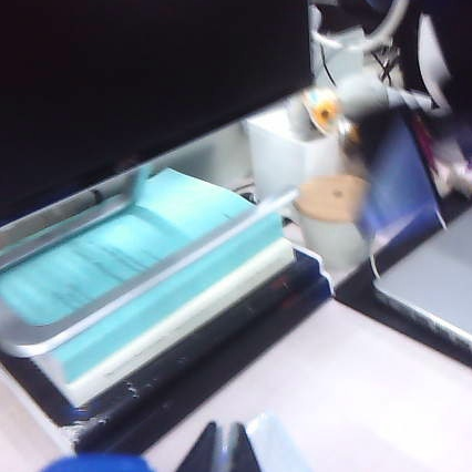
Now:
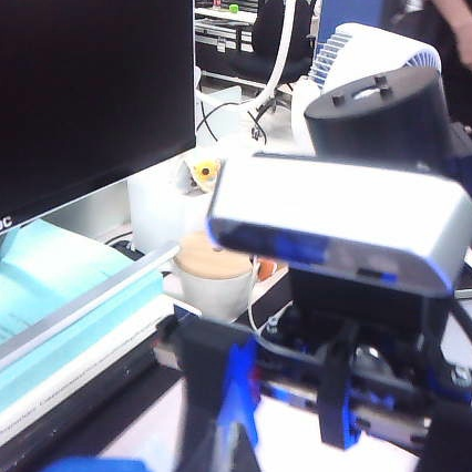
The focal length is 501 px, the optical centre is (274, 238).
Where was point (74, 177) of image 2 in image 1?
[197, 118]
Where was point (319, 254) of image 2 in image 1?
moved
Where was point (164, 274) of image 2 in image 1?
[285, 221]
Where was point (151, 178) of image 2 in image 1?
[271, 126]
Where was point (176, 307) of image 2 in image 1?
[297, 252]
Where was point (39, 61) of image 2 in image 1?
out of view
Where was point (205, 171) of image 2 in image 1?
[325, 113]
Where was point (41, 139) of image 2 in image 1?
[165, 77]
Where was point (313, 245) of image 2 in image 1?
moved
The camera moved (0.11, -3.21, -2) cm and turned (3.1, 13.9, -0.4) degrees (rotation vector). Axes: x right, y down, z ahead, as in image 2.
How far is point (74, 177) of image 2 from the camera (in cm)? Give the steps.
Match in image 1: (197, 118)
Lens distortion: small
With the camera's turn undone = (197, 118) rotated by (-3.1, -13.9, 0.4) degrees = (68, 138)
Shift in y = 138 − 177 = -39 px
Pixels from centre = 138 − 238 = -100 px
Depth = (focal length × move down − pixels from centre × move ahead) / shift = (501 × (-3.21) − (-100) × (-2)) / (-39) = (-1608.21 − 200) / (-39) = -1808.21 / (-39) = 46.4 cm
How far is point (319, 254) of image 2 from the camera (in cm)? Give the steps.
Match in image 1: it moved, so can't triangulate
Depth by eye ≈ 14.3 cm
